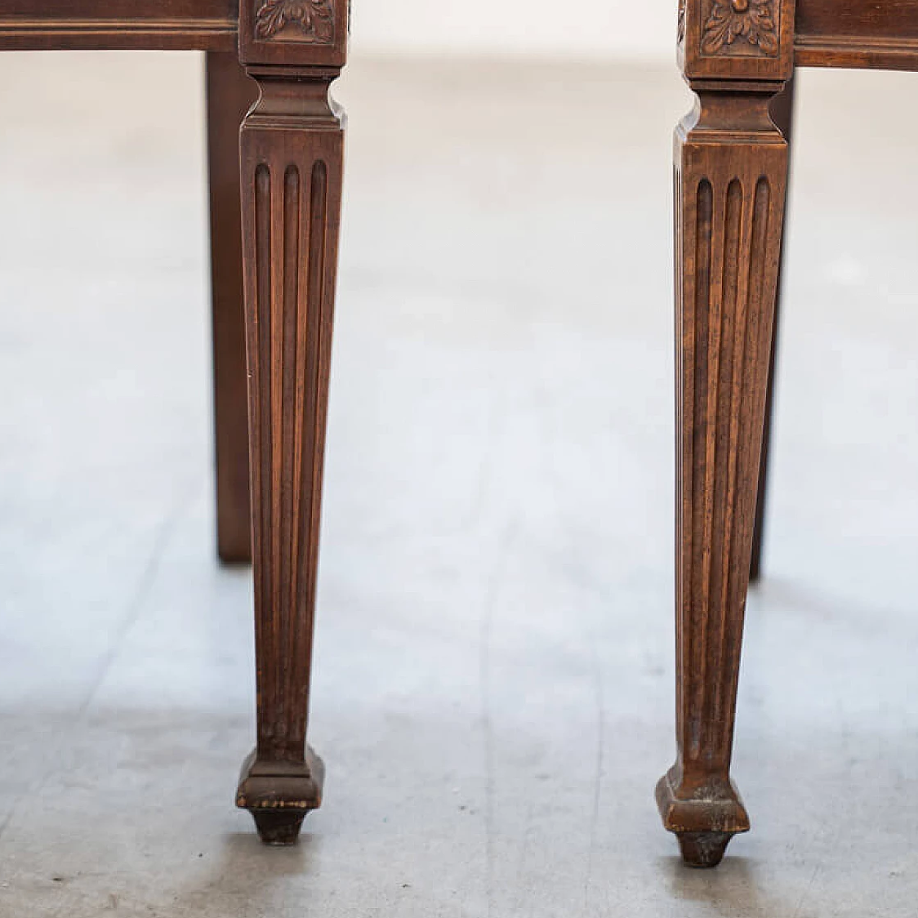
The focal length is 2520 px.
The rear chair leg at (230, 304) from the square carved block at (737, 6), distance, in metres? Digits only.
0.50
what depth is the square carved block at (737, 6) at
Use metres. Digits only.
1.17
